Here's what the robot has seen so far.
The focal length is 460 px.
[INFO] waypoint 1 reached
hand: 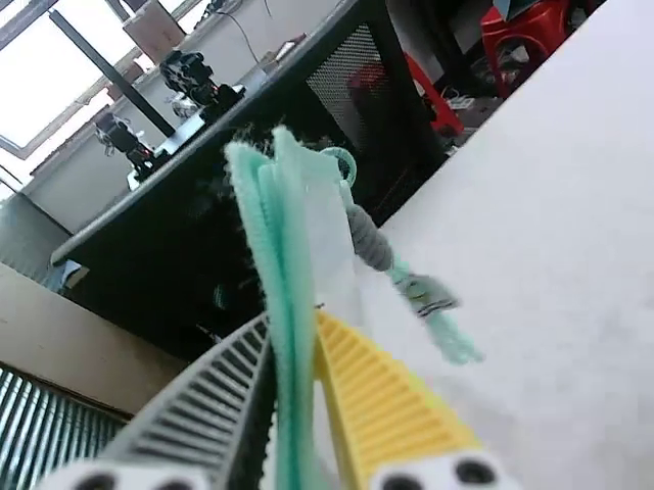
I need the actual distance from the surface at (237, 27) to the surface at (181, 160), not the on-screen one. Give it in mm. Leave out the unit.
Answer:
1439
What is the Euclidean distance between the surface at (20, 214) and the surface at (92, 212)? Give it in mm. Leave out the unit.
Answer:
233
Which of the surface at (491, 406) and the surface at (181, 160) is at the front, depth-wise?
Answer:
surface at (491, 406)
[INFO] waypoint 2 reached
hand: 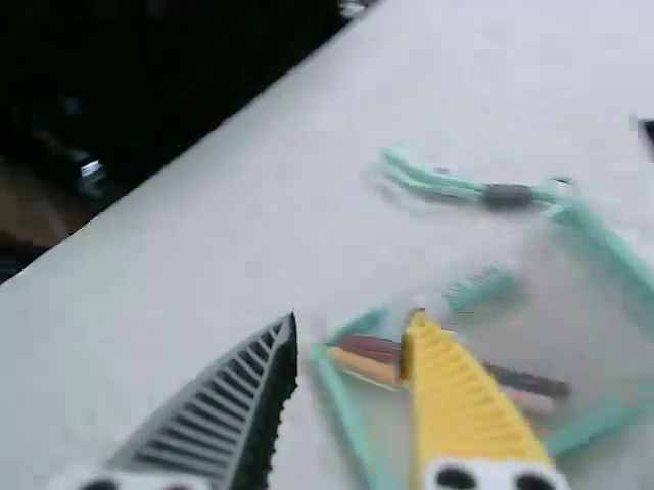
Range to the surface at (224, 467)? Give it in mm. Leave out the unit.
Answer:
84
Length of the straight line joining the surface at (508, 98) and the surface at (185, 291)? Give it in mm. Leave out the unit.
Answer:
324
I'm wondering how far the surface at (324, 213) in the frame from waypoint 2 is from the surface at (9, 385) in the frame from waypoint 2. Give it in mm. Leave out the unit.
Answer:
315
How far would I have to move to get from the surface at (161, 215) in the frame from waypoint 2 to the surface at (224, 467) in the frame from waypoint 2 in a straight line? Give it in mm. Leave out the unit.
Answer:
400
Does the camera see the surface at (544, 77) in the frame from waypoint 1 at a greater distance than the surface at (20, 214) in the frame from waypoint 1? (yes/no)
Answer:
No.
